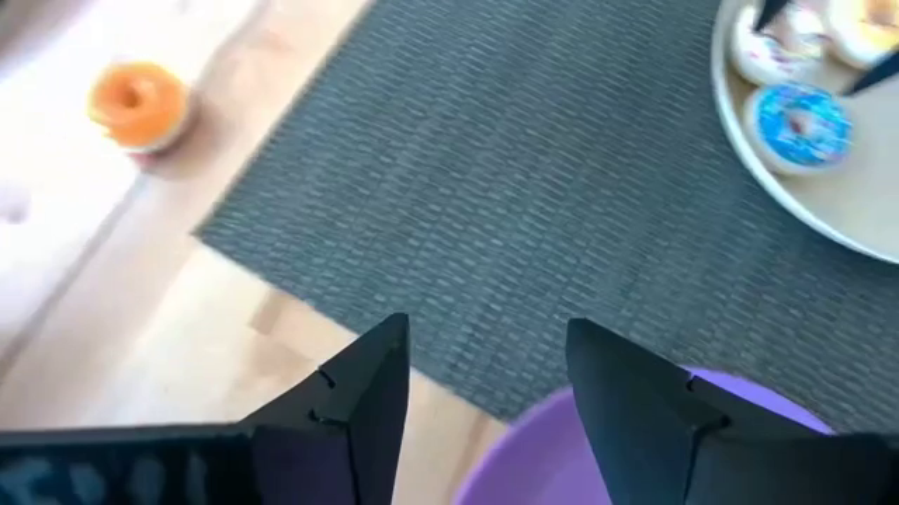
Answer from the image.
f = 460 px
In reality, the small orange donut is 4.7 cm wide.
